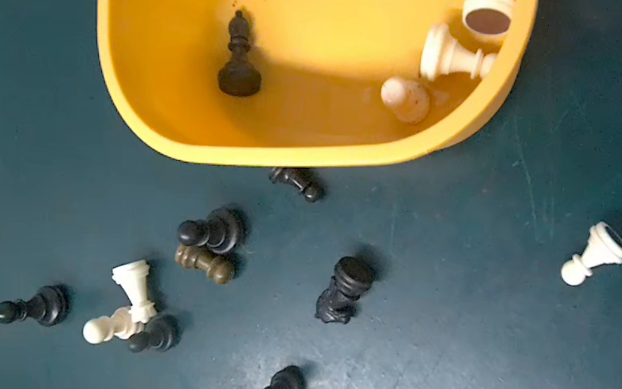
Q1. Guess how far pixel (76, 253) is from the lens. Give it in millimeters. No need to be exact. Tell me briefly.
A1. Estimated at 319 mm.

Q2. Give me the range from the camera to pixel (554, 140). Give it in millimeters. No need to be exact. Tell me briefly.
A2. Roughly 209 mm from the viewpoint.

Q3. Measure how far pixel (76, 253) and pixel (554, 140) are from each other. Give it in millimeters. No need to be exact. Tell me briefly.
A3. Close to 261 mm.

